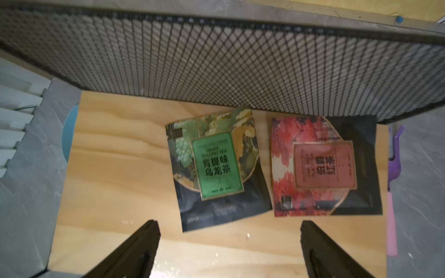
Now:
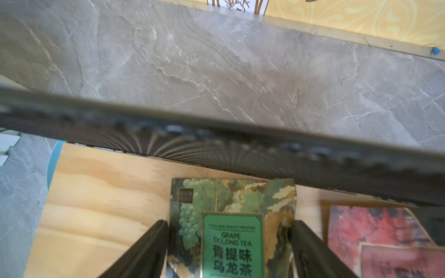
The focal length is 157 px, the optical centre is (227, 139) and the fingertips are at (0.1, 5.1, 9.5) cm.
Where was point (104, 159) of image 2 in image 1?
[113, 99]
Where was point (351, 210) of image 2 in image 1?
[285, 120]
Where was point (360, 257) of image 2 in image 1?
[293, 152]
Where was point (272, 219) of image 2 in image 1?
[237, 131]
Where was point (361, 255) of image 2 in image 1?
[293, 151]
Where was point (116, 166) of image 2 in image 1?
[122, 104]
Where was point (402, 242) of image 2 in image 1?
[320, 139]
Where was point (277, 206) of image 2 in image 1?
[239, 123]
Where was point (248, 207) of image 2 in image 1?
[220, 128]
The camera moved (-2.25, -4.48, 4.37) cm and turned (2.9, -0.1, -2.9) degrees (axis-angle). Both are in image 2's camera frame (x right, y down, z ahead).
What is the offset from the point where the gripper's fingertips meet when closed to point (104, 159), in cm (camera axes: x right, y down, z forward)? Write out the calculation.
Match in image 1: (113, 99)
Lens distortion: small, but non-square pixels can throw off triangulation
Estimated depth ≈ 10.2 cm
Right of the camera = (x - centre x) * depth / focal length = (104 - 227) * 10.2 / 157 = -8.0 cm
Down from the camera = (y - centre y) * depth / focal length = (159 - 139) * 10.2 / 157 = 1.3 cm
Offset = (right, down, depth) - fingertips = (-8.0, 1.3, 10.2) - (0.1, 5.1, 9.5) = (-8.1, -3.8, 0.7) cm
Between the fingers? no
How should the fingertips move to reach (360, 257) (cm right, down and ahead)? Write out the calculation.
Match in image 1: (293, 152)
Lens distortion: small
Corrected for the turn = (293, 152) rotated by (-2.9, 0.1, 2.9) degrees = (293, 163)
Parallax in y = 163 - 257 = -94 px
Pixels from centre = 163 - 139 = 24 px
Depth = (focal length * move down - pixels from centre * move ahead) / parallax = (157 * (-4.48) - 24 * 4.37) / (-94) = (-703.36 - 104.88) / (-94) = -808.24 / (-94) = 8.6 cm
Right of the camera ≈ 7.3 cm
Down from the camera ≈ 6.1 cm
Offset = (right, down, depth) - fingertips = (7.3, 6.1, 8.6) - (0.1, 5.1, 9.5) = (7.2, 1.0, -0.9) cm
Between the fingers? no
